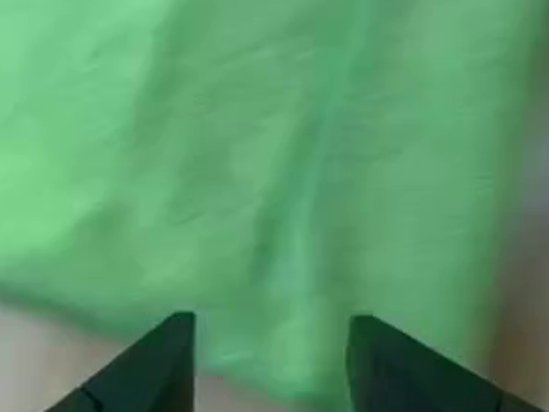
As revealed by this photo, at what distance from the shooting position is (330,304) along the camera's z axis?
0.505ft

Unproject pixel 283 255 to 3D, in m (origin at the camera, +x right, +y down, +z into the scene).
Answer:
(0.002, 0.013, 0.158)

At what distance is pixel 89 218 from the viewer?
6.60 inches

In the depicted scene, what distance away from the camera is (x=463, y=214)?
0.153 meters

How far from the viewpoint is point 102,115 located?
0.172 m

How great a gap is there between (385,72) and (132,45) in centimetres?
7.1

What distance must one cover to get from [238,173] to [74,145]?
4.9 centimetres

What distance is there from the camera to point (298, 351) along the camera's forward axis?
153 mm

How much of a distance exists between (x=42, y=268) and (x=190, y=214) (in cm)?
4.6

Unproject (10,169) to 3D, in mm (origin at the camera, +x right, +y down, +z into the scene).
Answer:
(-78, -11, 174)

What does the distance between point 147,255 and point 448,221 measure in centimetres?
7.9

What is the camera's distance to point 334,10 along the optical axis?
0.544 feet

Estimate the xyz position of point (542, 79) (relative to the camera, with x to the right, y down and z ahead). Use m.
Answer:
(0.065, -0.031, 0.155)

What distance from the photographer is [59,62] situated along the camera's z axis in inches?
6.93

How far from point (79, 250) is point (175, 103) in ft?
0.161

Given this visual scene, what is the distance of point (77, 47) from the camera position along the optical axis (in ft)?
0.577

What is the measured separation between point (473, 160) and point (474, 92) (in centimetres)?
1.7

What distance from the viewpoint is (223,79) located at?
168 mm
